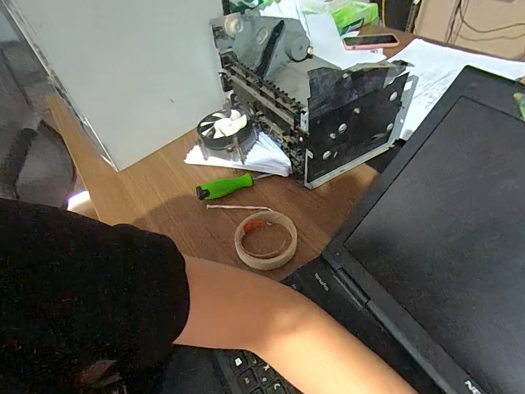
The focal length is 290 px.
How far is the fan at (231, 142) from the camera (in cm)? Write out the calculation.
Opposite edges: (198, 136), (258, 136)
Actual span ≈ 11.0 cm
Span in the image = 258 − 198 = 60 px
Distance from the camera = focal length × actual span / span in the image = 290 × 11.0 / 60 = 53.2 cm
